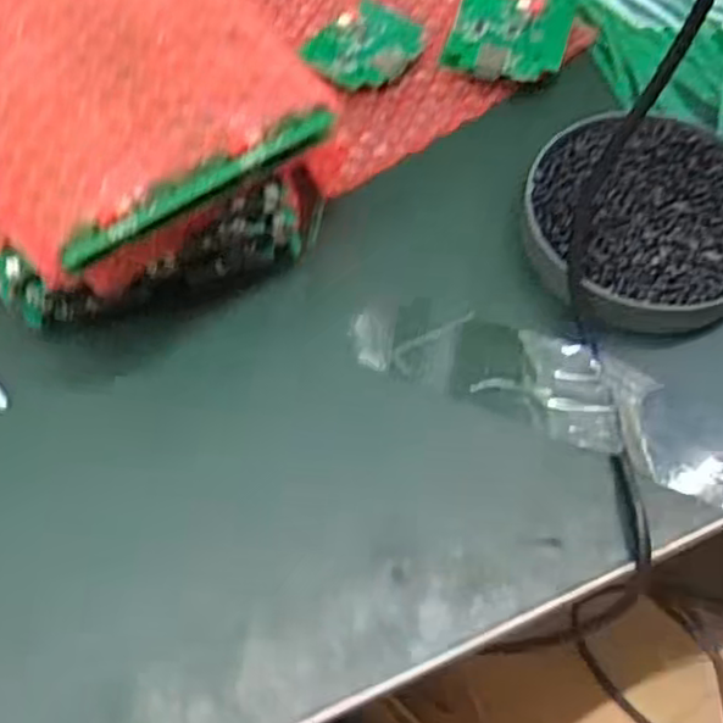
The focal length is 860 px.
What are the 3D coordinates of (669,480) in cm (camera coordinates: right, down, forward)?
(18.1, 7.0, 51.2)

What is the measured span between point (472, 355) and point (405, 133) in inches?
5.28

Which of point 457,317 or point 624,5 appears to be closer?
point 457,317

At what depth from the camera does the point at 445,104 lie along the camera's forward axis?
18.39 inches

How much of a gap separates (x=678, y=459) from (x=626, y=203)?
0.17m

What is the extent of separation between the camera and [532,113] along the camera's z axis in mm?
466

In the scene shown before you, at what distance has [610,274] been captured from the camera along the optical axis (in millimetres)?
390

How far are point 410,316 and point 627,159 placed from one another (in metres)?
0.13

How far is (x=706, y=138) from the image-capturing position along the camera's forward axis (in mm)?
434

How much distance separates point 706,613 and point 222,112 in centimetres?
46.7

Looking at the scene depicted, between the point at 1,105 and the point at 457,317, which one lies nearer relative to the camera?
the point at 1,105

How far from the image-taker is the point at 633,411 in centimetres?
37.2

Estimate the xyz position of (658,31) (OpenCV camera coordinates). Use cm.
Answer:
(16.5, -18.3, 49.4)

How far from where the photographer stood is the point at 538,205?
1.364 ft

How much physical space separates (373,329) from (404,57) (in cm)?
16.8

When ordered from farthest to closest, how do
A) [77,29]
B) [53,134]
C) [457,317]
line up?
[457,317], [77,29], [53,134]

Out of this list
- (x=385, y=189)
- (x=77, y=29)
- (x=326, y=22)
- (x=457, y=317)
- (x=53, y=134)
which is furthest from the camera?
(x=326, y=22)

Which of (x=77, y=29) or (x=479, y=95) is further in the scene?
(x=479, y=95)

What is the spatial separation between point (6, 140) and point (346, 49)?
0.21 meters

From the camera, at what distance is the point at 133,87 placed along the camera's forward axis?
0.34m

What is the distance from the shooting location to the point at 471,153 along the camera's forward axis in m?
0.46

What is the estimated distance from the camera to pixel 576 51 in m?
0.49

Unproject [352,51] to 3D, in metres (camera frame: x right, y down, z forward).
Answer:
(-0.005, -0.168, 0.475)
